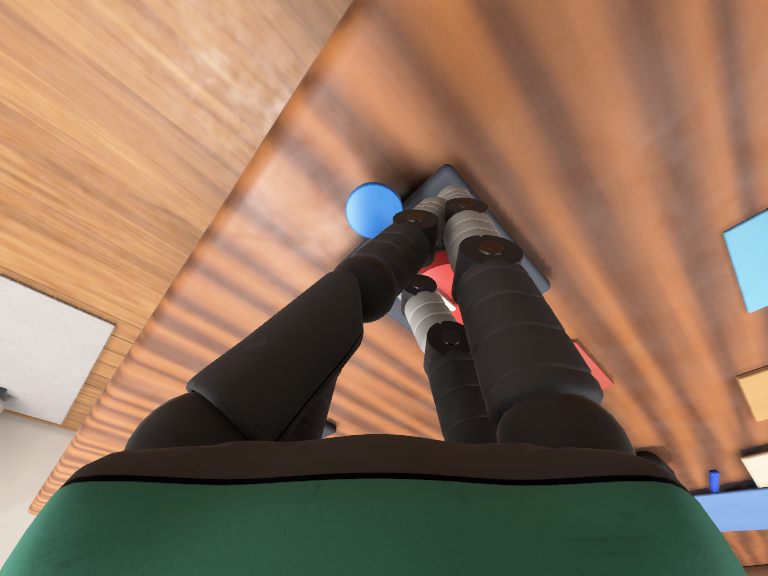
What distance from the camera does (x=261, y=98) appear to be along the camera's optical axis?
0.769 m

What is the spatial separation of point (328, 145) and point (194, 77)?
2.868ft

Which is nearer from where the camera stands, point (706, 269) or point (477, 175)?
point (477, 175)

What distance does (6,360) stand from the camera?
1448 mm

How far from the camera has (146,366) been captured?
298 millimetres

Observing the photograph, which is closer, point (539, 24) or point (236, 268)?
point (539, 24)

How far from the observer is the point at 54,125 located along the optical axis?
80.9 cm

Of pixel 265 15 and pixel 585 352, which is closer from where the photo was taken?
pixel 585 352

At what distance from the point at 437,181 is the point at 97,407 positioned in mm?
484

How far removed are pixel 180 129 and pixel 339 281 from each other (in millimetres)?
1048

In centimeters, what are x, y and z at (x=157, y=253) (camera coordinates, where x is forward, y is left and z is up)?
(107.2, 86.0, 13.1)

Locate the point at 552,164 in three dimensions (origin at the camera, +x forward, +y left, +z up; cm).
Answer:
(17.3, -10.3, 7.5)

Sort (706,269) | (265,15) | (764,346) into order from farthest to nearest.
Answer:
(265,15), (764,346), (706,269)

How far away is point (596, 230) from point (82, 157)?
1309 mm

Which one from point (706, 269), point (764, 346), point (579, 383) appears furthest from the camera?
point (764, 346)

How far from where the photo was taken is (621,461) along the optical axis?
0.110 ft

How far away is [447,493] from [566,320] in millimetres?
276

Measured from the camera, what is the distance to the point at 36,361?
4.768 feet

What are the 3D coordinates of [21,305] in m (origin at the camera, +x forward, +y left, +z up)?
(1.215, 1.559, -0.075)

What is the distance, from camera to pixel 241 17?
67.0 centimetres

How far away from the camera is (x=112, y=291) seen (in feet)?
3.894

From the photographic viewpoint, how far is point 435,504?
0.092ft

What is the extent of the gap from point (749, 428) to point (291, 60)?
43.71 inches
